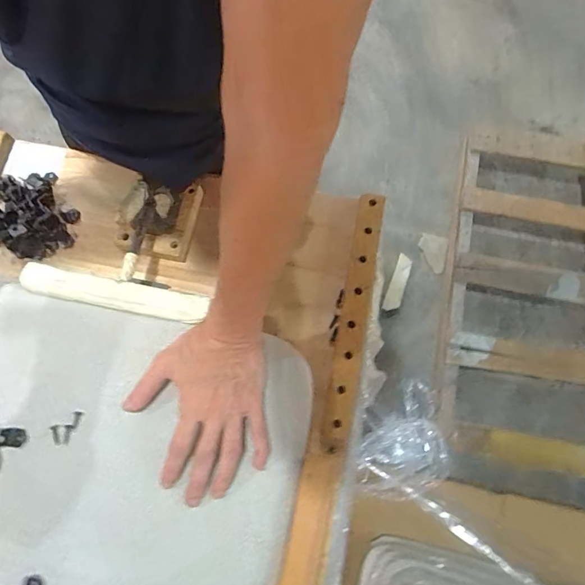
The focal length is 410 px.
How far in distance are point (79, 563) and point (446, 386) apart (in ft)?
3.222

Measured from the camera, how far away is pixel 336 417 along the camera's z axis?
0.456 m

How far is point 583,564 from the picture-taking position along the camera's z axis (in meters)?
0.993

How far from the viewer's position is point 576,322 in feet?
3.948

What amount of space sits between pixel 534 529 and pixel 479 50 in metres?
1.533

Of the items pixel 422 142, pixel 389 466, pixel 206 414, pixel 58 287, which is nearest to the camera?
pixel 206 414

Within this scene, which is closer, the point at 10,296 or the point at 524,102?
the point at 10,296

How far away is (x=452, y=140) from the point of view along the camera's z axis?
53.24 inches

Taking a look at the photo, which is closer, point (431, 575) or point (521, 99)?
point (431, 575)

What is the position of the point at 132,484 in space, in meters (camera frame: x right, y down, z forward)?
(-0.154, 0.185, 0.391)

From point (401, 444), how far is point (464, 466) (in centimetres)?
16.6

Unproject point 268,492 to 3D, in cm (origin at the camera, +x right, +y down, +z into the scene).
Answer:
(-2.4, 19.8, 40.0)

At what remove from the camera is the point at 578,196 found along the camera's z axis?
1244 mm

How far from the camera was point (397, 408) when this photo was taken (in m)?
1.142

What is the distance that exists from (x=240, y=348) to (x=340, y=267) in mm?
179

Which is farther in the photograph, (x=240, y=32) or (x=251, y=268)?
(x=251, y=268)

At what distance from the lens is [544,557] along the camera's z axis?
3.327 ft

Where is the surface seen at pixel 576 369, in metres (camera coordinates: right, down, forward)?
(0.707, 0.192, 1.009)

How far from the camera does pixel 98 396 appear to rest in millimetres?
411

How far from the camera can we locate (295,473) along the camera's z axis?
0.405 meters

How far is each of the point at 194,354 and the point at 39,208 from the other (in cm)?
31.5

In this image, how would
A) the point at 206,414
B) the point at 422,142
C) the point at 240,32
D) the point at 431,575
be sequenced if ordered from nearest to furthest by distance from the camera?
the point at 240,32, the point at 206,414, the point at 431,575, the point at 422,142

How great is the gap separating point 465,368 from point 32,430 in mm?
1016
